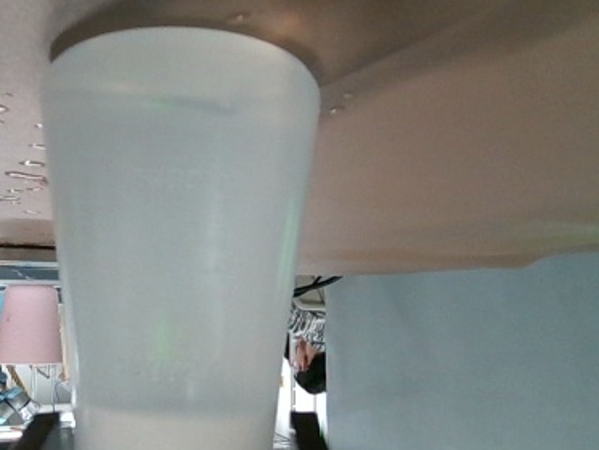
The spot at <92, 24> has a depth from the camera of 12.7 centimetres.
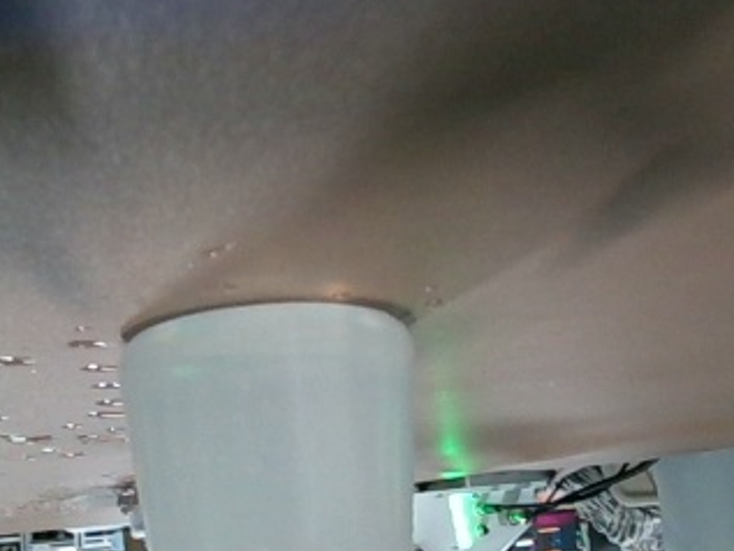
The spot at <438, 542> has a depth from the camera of 128.3 centimetres.
